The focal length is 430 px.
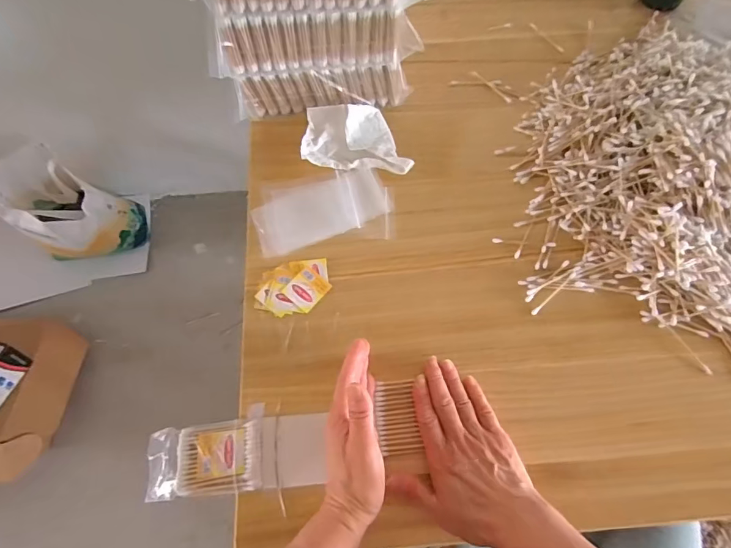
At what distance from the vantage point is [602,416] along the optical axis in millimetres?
459

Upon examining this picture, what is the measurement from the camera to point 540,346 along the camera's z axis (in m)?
0.48

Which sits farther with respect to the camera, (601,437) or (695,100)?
(695,100)

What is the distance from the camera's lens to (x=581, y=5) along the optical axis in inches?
27.76

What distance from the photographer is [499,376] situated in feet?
1.56

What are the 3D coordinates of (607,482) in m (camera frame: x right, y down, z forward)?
(0.240, 0.208, 0.432)

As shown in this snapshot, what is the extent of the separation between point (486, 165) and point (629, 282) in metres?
0.23

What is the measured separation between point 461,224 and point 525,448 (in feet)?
0.87

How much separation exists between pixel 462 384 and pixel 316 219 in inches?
10.07

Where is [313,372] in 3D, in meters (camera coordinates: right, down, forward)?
(-0.056, 0.107, 0.474)

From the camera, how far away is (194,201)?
4.490ft

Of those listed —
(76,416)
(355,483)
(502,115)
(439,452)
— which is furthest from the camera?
(76,416)

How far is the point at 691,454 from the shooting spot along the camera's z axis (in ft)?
1.45

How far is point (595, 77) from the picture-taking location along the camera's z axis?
62.1cm

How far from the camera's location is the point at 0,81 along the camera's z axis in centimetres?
181.8

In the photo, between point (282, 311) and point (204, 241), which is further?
point (204, 241)

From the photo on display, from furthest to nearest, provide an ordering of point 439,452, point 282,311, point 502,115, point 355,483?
point 502,115 → point 282,311 → point 439,452 → point 355,483

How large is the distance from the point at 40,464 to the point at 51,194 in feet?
2.34

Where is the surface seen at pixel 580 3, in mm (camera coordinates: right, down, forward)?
(351, -442, 705)

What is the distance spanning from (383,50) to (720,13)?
0.57 m

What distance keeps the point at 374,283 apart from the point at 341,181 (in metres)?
0.14

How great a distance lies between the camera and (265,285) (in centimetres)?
51.2

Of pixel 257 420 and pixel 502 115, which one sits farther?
pixel 502 115
